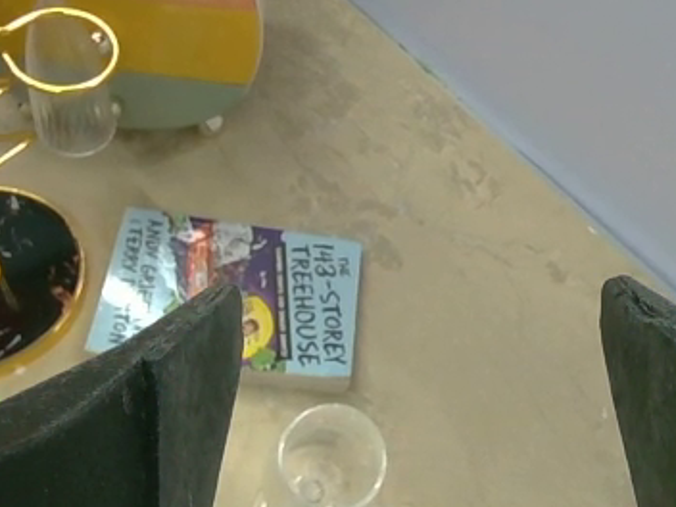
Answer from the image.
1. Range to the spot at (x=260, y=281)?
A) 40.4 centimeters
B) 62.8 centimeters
B
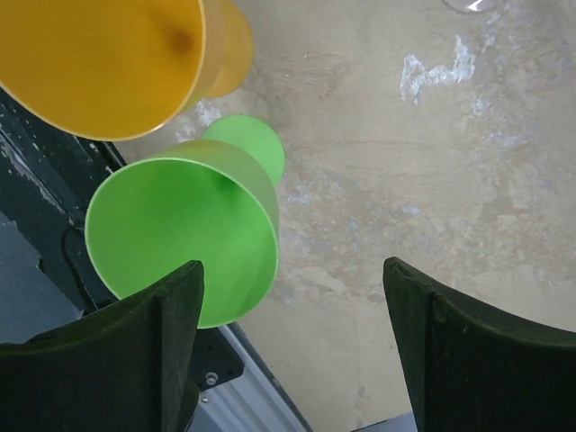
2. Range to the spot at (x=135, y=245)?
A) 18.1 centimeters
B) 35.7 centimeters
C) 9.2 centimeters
A
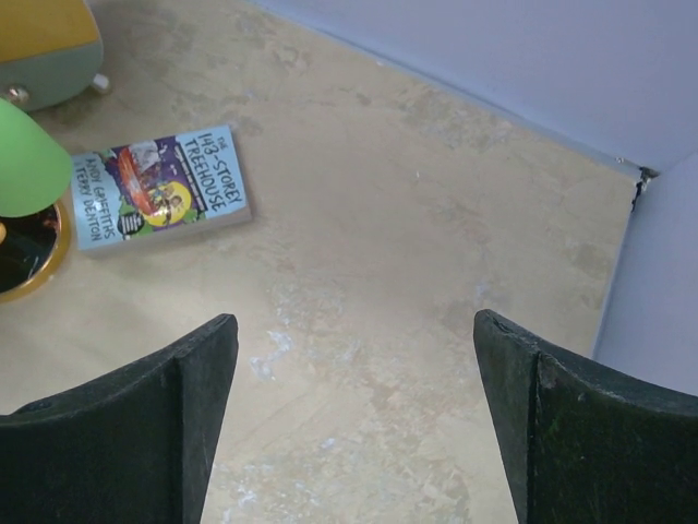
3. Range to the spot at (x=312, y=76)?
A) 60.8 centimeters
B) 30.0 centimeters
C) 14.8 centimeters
A
